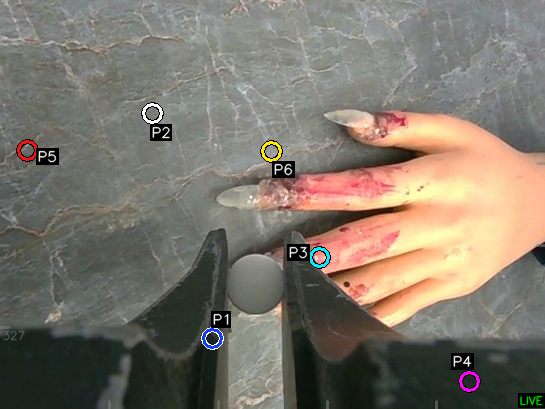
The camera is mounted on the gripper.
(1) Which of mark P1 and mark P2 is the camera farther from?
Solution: Mark P2
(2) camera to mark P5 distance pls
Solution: 14.2 centimetres
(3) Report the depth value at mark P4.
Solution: 3.3 centimetres
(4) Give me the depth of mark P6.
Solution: 19.3 centimetres
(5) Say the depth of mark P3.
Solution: 18.1 centimetres
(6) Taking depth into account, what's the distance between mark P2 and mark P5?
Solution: 4.3 centimetres
